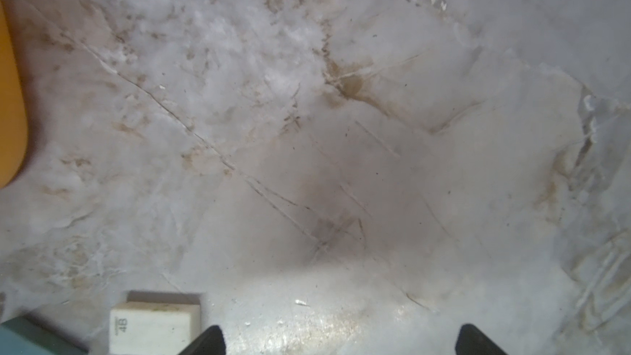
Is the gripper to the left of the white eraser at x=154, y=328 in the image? nope
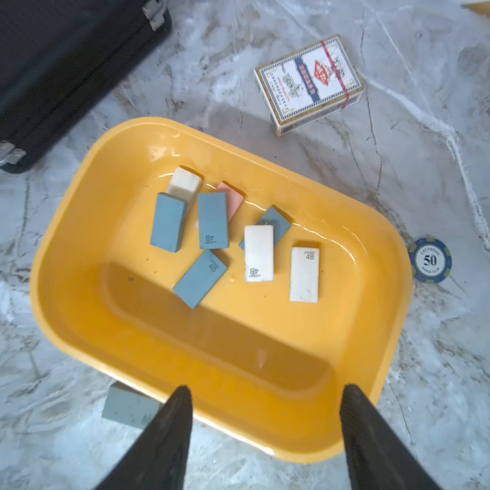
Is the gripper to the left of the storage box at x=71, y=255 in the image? nope
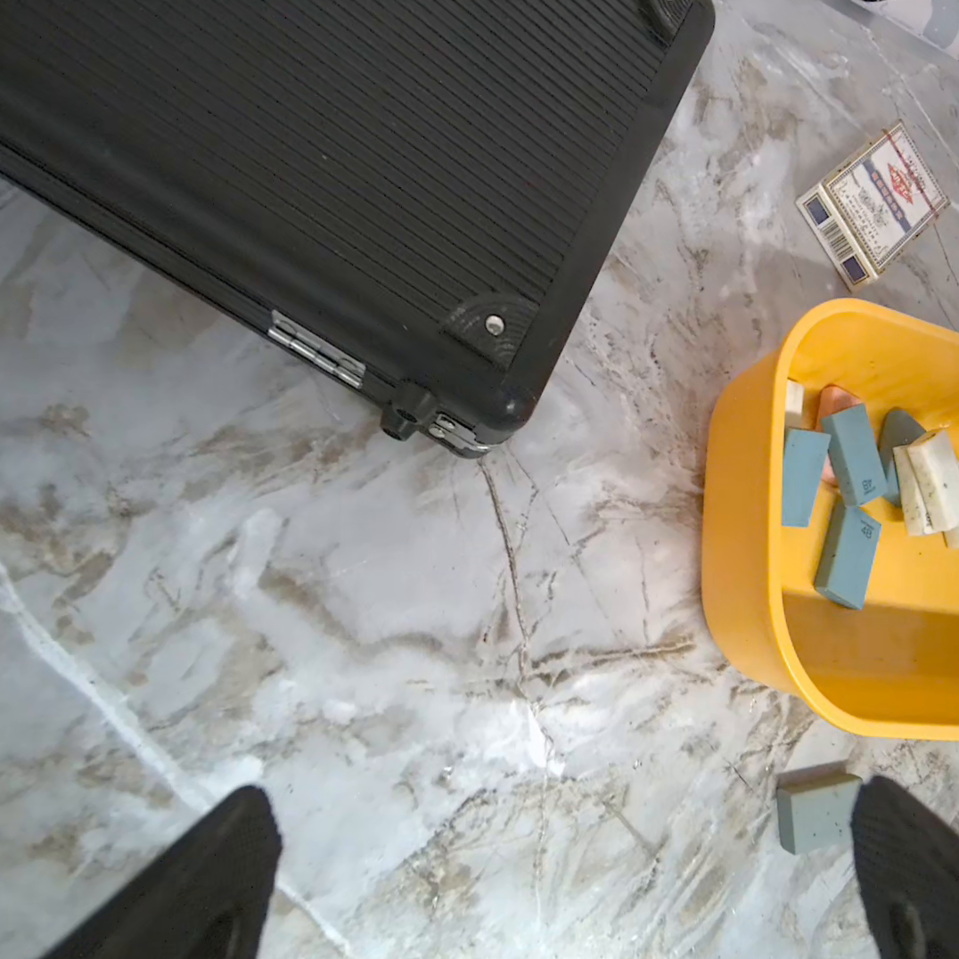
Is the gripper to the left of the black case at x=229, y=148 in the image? nope
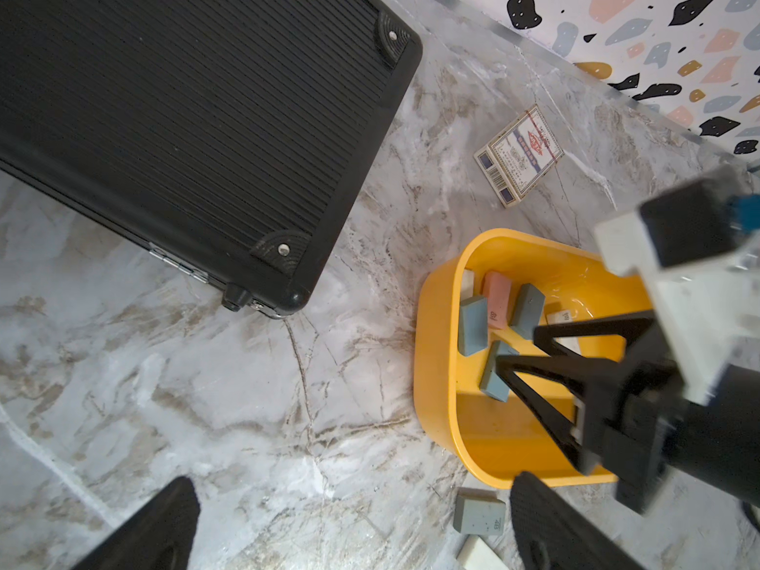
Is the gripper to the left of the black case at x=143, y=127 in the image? nope
